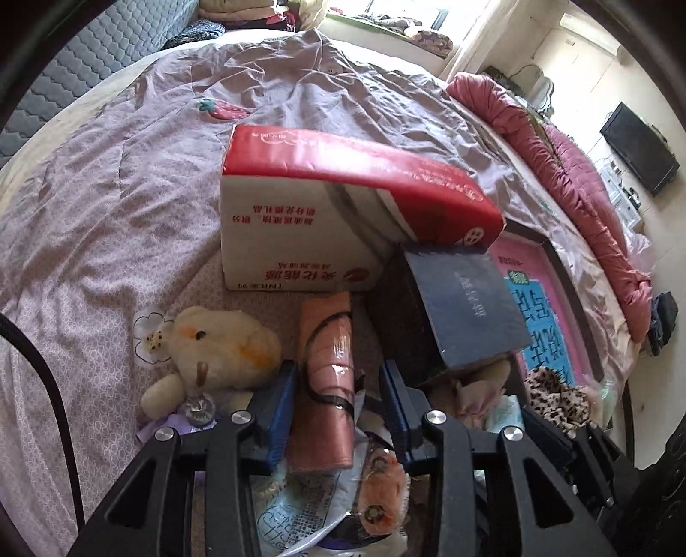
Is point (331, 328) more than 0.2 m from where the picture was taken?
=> No
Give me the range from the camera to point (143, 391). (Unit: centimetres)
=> 10.0
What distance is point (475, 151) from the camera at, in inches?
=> 15.4
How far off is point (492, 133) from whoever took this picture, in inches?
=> 26.9
